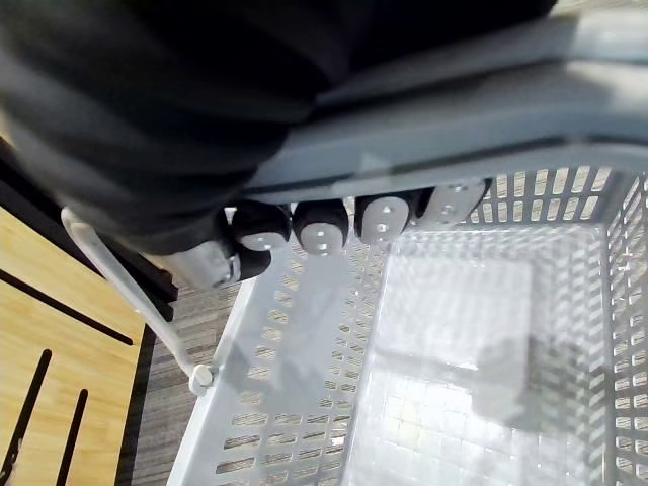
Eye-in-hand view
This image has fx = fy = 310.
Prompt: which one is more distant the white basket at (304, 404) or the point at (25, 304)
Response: The point at (25, 304) is the more distant one.

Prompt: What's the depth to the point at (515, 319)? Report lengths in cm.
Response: Somewhere near 28.2 centimeters.

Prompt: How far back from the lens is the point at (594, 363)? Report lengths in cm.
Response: Approximately 24.4 centimeters.

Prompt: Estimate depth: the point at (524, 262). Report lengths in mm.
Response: Roughly 294 millimeters.

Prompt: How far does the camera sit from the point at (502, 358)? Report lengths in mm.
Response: I'd estimate 276 millimeters.

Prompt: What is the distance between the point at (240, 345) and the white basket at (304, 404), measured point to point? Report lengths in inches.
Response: I get 3.5 inches.

